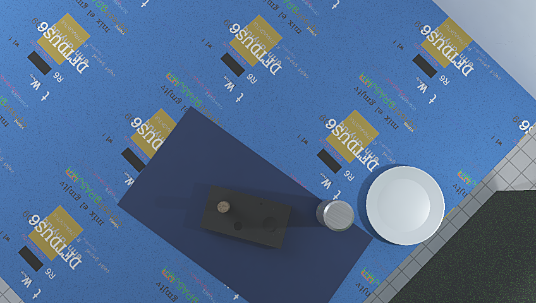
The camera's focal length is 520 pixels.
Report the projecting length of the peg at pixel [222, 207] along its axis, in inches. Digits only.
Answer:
1.8
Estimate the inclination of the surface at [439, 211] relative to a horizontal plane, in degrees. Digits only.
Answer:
31
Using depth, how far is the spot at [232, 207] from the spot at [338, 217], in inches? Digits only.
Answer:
8.6
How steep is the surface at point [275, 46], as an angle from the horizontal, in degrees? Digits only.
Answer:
0
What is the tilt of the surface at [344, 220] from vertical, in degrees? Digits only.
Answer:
90
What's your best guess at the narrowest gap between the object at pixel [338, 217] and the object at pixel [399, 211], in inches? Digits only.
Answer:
1.7
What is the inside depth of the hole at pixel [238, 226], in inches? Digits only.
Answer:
0.2
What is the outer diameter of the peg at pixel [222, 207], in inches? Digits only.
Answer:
0.8
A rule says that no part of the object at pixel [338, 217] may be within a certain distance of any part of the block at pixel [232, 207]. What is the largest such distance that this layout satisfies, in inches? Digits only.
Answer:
1.9
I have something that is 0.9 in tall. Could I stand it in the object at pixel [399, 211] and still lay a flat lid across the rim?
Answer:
no
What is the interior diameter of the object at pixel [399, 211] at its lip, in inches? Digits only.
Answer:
5.9
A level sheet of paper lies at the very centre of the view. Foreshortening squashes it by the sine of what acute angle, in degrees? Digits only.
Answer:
85
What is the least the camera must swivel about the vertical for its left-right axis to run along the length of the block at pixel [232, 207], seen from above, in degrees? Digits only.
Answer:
15
